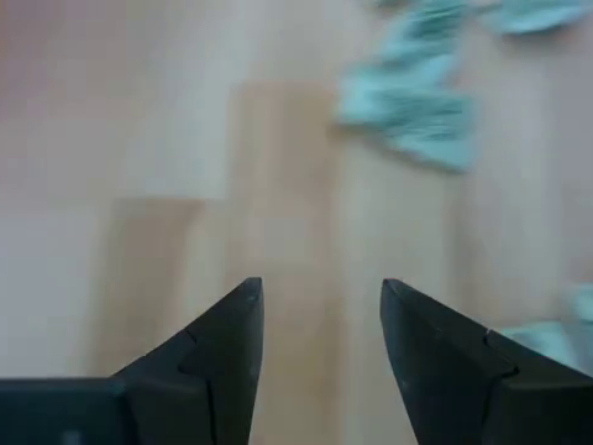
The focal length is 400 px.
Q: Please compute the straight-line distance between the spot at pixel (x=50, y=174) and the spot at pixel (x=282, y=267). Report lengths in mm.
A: roughly 89 mm
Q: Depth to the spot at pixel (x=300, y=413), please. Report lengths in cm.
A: roughly 13.7 cm
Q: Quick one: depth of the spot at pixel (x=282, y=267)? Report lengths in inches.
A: roughly 5.7 in
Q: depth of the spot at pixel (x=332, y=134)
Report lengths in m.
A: roughly 0.158 m
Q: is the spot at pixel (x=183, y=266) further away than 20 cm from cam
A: nope
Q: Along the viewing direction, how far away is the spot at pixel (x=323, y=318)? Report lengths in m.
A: roughly 0.144 m
